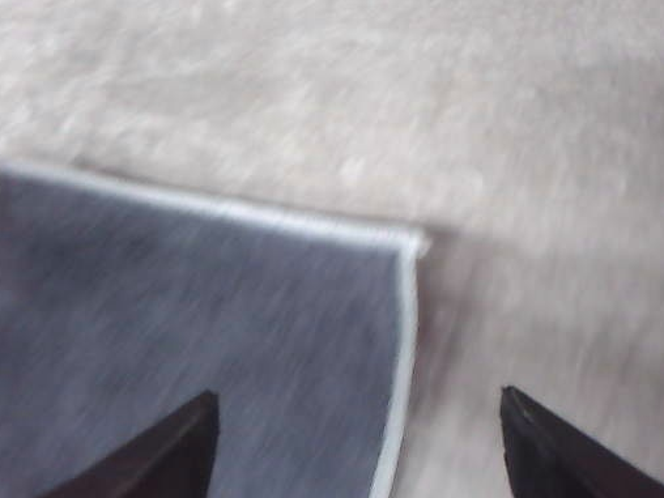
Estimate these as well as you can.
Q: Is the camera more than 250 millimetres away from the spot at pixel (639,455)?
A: no
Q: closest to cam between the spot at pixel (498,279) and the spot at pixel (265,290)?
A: the spot at pixel (498,279)
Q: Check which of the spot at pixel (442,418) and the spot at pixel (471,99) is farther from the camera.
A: the spot at pixel (471,99)
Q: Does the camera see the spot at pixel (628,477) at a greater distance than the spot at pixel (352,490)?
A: no
